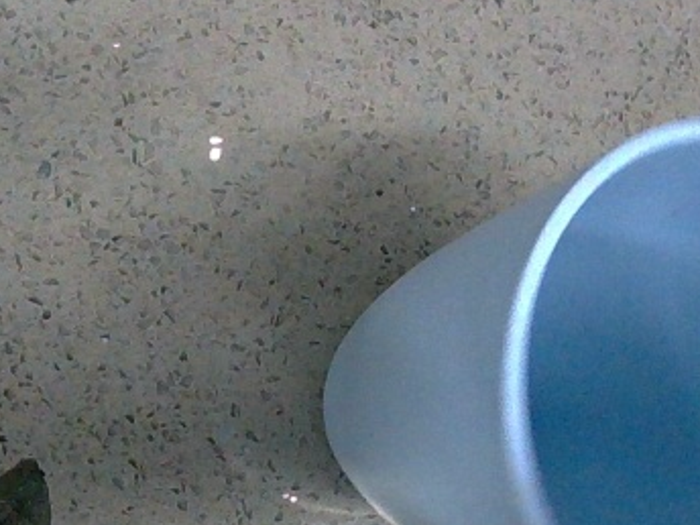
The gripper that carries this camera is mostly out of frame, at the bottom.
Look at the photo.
left or right of the jaws: the cup @ (690, 316)
It's right for the cup @ (690, 316).

Forward gap along the gripper's pointing direction between gripper tips and the cup @ (690, 316), in mm? A rough figure will do.
About 58 mm along the axis.

